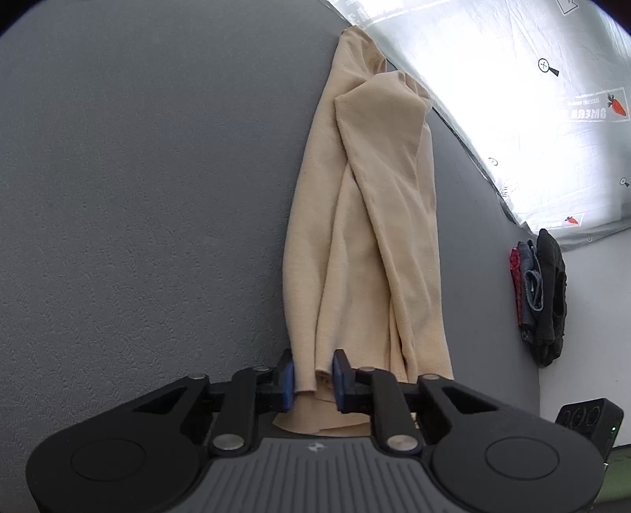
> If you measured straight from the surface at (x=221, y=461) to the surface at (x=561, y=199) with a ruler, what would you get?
Approx. 994 millimeters.
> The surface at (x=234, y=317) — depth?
Approx. 171 millimeters.
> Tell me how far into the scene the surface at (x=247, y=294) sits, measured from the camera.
Approx. 180 millimeters.
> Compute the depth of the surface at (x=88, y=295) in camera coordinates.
Approx. 119 millimeters.
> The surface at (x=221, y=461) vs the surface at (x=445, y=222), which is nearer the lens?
The surface at (x=221, y=461).
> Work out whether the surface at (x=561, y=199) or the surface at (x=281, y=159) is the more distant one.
The surface at (x=561, y=199).
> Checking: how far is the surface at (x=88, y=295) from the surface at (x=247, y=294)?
Approx. 96 millimeters.
